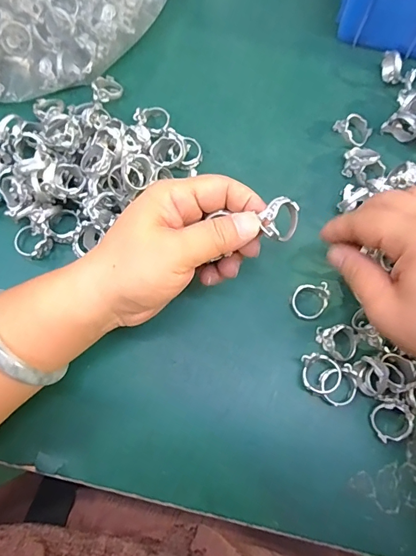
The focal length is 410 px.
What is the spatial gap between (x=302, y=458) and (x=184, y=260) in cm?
16.2

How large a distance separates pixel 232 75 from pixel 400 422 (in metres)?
0.310

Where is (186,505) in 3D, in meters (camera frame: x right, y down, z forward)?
(-0.014, 0.148, 0.265)

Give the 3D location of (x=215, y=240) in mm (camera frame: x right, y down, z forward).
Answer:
(4, -21, 224)

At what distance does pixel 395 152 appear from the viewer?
0.338 metres

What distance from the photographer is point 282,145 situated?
13.42 inches

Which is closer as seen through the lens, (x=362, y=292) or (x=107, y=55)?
(x=362, y=292)

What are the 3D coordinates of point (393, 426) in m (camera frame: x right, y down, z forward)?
(0.128, 0.102, 0.281)

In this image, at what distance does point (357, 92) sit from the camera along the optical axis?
0.352m

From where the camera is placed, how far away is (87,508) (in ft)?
0.919

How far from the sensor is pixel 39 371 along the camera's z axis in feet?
0.759

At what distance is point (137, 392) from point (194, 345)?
51 millimetres

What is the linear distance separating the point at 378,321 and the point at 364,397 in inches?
3.48

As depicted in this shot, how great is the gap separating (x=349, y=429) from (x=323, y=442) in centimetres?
2.0

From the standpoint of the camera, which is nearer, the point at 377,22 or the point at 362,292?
the point at 362,292

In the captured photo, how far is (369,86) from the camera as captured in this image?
1.158 ft

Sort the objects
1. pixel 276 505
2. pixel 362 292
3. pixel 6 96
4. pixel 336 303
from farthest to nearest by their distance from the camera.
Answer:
pixel 6 96 > pixel 336 303 > pixel 276 505 > pixel 362 292

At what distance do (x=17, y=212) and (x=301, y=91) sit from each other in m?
0.255

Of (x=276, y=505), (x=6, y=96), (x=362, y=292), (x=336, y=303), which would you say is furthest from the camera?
(x=6, y=96)

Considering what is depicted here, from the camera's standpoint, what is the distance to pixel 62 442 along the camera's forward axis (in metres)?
0.273

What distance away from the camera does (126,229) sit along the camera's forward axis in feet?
0.732

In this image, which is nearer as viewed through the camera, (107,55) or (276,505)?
(276,505)

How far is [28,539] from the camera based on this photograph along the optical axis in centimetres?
20.4
